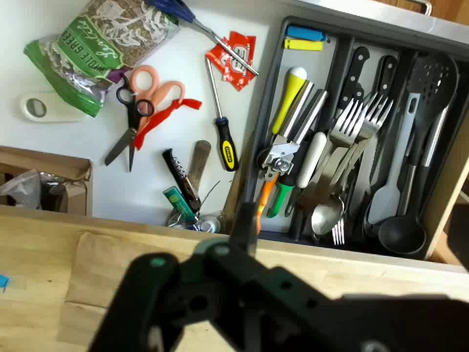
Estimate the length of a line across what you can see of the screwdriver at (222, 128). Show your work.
True size ≈ 19.0 cm
Edges: (206, 57), (232, 171)
Size in pixels = √((232 − 206)² + (171 − 57)²) = 117 px
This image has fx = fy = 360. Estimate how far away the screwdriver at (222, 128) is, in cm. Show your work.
Depth = focal length × true size ÷ size in pixels = 360 × 19.0 ÷ 117 = 58.5 cm
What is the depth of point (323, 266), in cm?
51.5
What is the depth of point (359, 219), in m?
0.675
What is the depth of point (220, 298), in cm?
11.6
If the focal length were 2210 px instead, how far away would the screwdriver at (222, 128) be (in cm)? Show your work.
Depth = focal length × true size ÷ size in pixels = 2210 × 19.0 ÷ 117 = 358.9 cm
